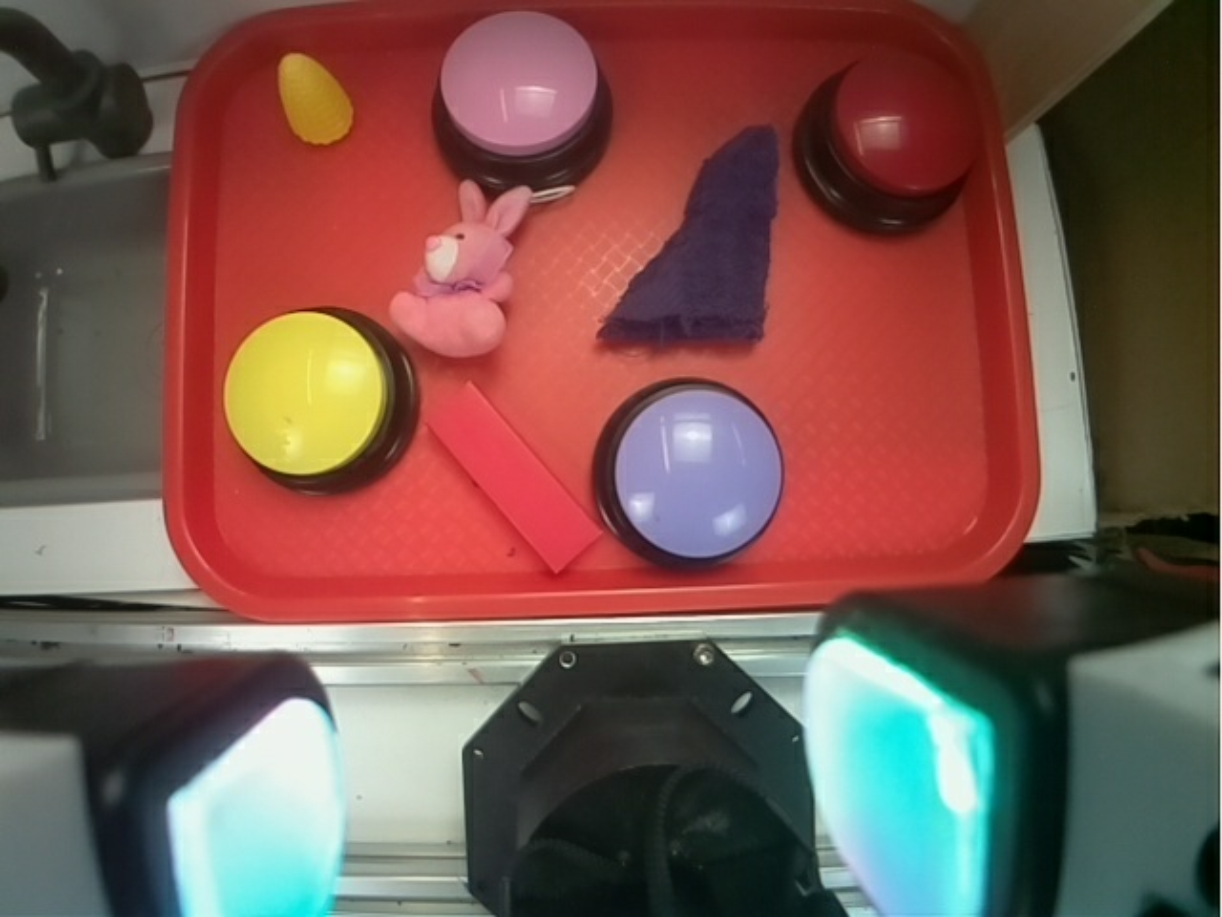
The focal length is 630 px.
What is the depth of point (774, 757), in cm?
26.6
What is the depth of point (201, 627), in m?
0.289
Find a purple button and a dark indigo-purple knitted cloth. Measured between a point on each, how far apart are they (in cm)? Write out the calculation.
Purple button: pixel (690, 470), depth ≈ 26.4 cm
Dark indigo-purple knitted cloth: pixel (701, 247), depth ≈ 28.6 cm
Offset across the image ≈ 10.2 cm
Depth offset = 28.6 − 26.4 = 2.2 cm
Total distance = √(offset across the image² + depth offset²) = √(10.2² + 2.2²) = 10.4 cm
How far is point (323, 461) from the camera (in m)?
0.263
